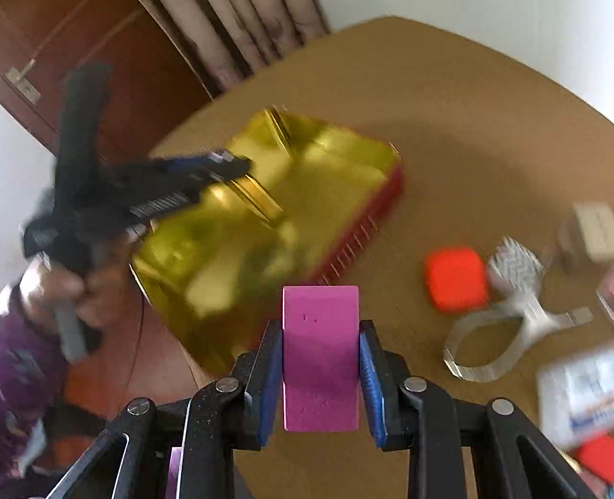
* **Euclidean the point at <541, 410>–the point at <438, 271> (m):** 0.14
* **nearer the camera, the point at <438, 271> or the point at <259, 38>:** point at <438, 271>
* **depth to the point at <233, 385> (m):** 0.08
